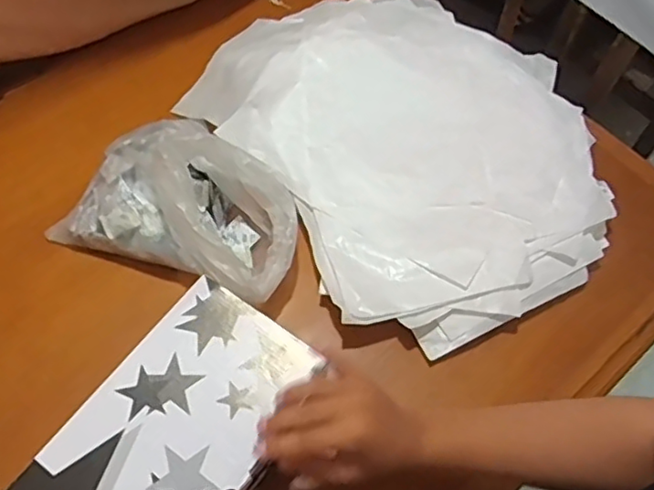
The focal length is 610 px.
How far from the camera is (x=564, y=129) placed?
765 mm

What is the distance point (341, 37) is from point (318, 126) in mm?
146

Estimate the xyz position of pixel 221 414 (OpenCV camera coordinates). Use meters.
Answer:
(-0.088, 0.141, 0.508)

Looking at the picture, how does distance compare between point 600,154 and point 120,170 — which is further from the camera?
point 600,154

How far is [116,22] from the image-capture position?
85.7 centimetres

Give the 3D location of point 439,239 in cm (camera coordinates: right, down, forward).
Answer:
(12.5, -0.7, 67.5)

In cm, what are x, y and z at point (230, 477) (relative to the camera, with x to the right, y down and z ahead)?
(-7.7, 18.5, 48.5)

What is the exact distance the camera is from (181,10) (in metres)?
0.910

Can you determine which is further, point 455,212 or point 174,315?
point 455,212

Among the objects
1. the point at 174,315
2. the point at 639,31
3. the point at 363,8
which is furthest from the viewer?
the point at 639,31

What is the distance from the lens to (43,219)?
70.3 centimetres

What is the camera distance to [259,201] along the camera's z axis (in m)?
0.663

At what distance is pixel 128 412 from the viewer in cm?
50.7

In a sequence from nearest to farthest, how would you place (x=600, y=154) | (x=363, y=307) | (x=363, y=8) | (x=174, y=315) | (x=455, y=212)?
(x=174, y=315), (x=363, y=307), (x=455, y=212), (x=600, y=154), (x=363, y=8)

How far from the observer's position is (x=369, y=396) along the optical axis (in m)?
0.480

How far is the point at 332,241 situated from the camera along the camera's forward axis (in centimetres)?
67.6

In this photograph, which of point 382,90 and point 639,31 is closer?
point 382,90

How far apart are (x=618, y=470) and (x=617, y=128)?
5.343 ft

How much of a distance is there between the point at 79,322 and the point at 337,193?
0.318m

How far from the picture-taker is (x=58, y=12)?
0.789 meters

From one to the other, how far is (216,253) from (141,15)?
454 millimetres

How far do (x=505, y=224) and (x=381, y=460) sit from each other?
326mm

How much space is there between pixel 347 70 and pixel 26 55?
1.351 ft
